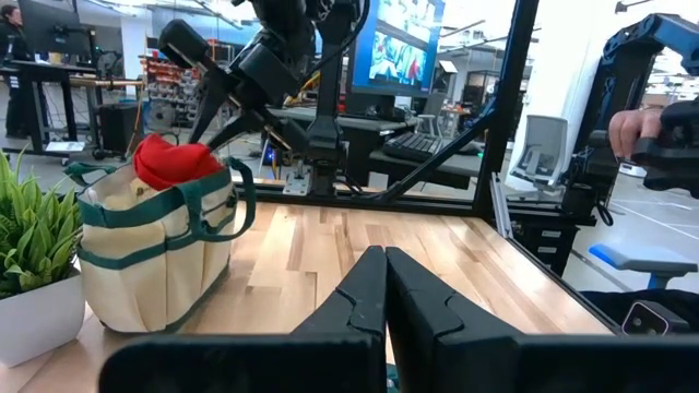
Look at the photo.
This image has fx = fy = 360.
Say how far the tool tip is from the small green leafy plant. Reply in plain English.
Roughly 32.1 cm.
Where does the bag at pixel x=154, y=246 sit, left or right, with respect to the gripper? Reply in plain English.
Left!
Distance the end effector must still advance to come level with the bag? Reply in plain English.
Around 17.0 cm to go.
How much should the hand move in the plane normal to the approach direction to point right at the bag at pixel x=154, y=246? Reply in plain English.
The gripper should go 17.9 cm to the left and 8.4 cm down.
